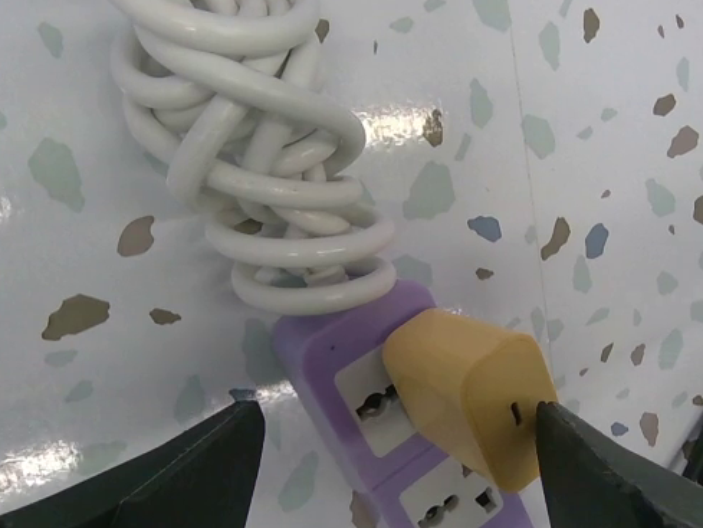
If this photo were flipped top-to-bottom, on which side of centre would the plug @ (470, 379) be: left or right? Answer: right
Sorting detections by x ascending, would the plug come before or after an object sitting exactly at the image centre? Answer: after
